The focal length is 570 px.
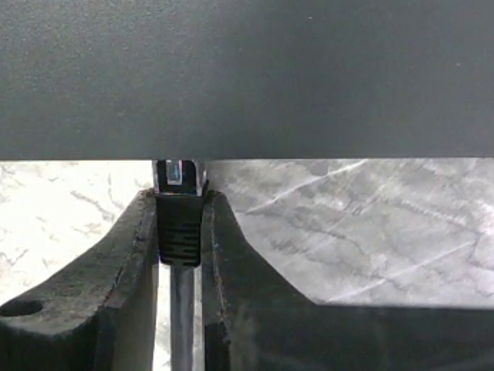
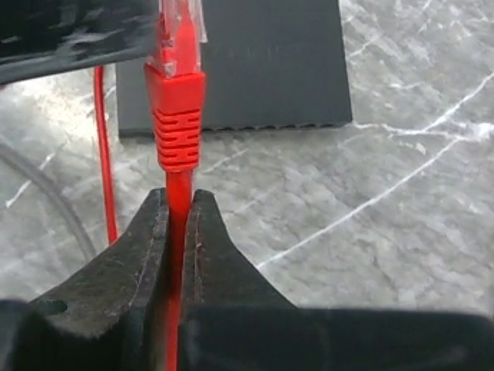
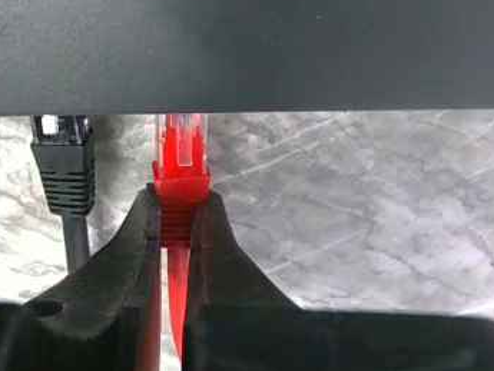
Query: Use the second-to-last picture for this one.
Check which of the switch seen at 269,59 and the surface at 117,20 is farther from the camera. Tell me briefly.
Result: The switch seen at 269,59, I'd say.
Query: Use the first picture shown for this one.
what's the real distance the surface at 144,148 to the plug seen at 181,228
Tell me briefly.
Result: 2.8 cm or so.
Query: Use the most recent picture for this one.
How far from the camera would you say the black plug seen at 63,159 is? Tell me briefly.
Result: The depth is 13.0 cm.
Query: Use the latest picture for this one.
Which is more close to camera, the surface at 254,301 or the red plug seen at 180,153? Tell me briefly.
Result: The surface at 254,301 is nearer the lens.
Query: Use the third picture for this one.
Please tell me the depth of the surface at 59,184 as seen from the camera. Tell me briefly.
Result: That's 13.5 cm.
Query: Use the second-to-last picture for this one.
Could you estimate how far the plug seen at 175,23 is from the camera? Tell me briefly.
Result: Maybe 10.6 cm.
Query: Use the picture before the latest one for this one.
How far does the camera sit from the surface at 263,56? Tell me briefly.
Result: The depth is 37.8 cm.
